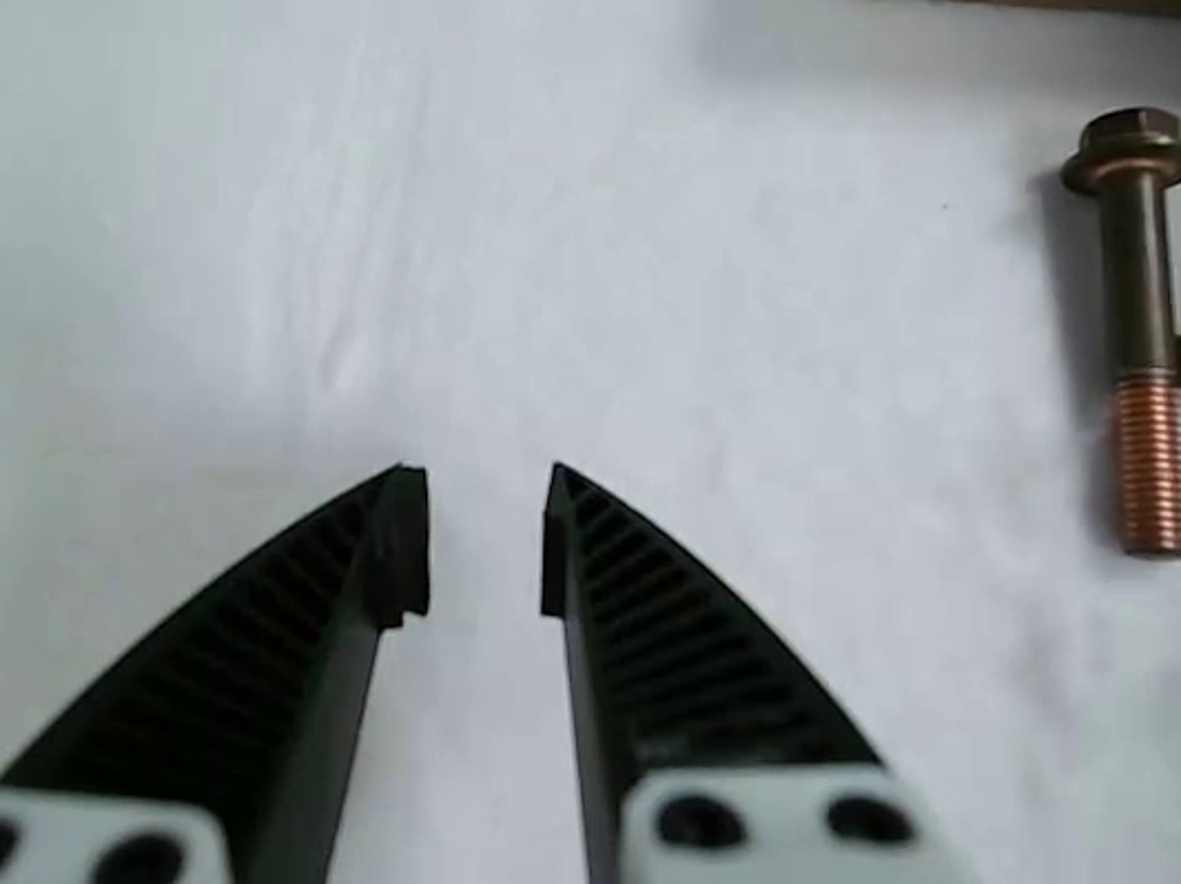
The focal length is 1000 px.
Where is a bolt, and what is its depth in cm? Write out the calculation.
Position in the image: (1144, 353)
Endpoints: (1122, 109), (1122, 548)
Size in the image = 548 - 109 = 439 px
Real size ≈ 7.6 cm
Depth = focal length * real size / size in the image = 1000 * 7.6 / 439 = 17.3 cm
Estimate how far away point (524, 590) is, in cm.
17.7
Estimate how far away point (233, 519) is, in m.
0.191
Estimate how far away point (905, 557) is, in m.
0.170
